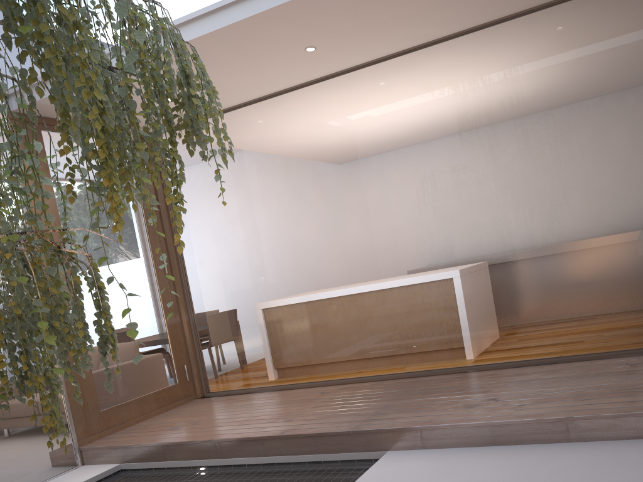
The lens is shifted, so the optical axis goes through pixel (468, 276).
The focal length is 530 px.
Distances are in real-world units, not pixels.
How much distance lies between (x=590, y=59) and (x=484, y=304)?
6.02 ft

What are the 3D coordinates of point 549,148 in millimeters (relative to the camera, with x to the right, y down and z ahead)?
(537, -892, 3671)

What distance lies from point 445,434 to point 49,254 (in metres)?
1.99

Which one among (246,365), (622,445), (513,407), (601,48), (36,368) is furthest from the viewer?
(246,365)

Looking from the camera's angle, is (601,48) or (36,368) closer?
(36,368)

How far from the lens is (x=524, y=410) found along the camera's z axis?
113 inches

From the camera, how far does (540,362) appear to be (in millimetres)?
3848

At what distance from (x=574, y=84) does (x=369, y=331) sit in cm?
240

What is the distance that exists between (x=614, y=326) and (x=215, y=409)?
3212 millimetres

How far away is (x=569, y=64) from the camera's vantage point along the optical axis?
3568 mm

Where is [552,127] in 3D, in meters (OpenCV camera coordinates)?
(0.55, -1.03, 3.65)

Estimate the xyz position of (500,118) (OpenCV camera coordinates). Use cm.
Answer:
(19, -113, 376)

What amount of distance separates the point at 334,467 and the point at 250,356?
2.06m

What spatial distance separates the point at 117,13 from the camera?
1016mm

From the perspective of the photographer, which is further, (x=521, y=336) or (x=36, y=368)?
(x=521, y=336)

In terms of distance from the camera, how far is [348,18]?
3.27m

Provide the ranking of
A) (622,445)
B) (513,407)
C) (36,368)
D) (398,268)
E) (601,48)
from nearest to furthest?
(36,368)
(622,445)
(513,407)
(601,48)
(398,268)

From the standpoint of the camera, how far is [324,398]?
13.0 feet

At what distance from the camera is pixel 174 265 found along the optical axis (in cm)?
480

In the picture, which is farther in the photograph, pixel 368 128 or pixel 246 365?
pixel 246 365

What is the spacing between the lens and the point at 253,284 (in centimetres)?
461

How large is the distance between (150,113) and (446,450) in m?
2.15

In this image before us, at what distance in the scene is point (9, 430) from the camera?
3483 mm
